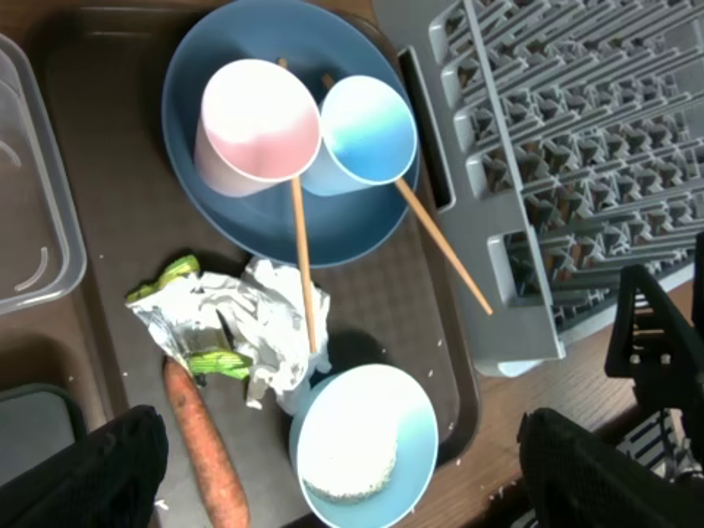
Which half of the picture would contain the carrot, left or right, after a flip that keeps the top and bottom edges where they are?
Right
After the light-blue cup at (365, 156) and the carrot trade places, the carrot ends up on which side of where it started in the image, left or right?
Right
